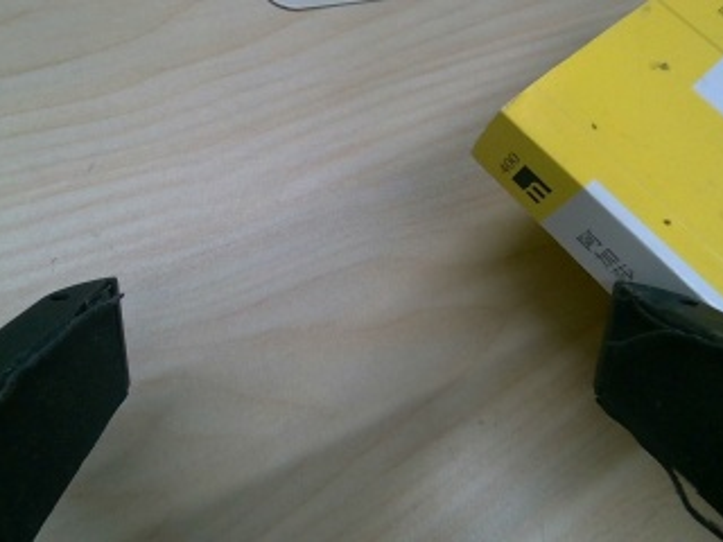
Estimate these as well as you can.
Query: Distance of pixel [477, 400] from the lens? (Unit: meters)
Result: about 0.128 m
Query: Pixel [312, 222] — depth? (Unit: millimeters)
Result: about 135 mm
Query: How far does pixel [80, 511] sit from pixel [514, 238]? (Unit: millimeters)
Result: about 131 mm
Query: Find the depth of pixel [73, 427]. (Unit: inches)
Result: about 2.7 in
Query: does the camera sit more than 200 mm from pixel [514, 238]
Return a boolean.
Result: false
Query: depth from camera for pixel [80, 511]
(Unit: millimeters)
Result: about 94 mm
